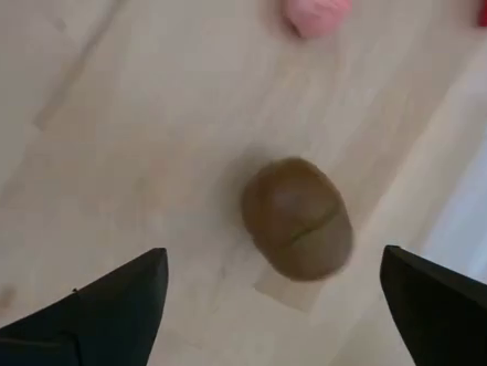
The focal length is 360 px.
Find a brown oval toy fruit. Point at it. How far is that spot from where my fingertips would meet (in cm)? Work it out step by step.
Where the fingertips would meet: pixel (271, 262), depth ≈ 10.9 cm
Brown oval toy fruit: pixel (295, 215), depth ≈ 16.5 cm
Ahead = object depth - fingertip depth = 16.5 - 10.9 = 5.6 cm
Right of the fingertips ≈ 1.6 cm
Down from the fingertips ≈ -1.2 cm
Straight-line distance = sqrt(ahead^2 + right^2 + down^2) = sqrt(5.6^2 + 1.6^2 + (-1.2)^2) = 5.9 cm
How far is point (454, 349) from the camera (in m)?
0.074
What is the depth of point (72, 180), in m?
0.165
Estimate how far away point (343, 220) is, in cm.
17.7
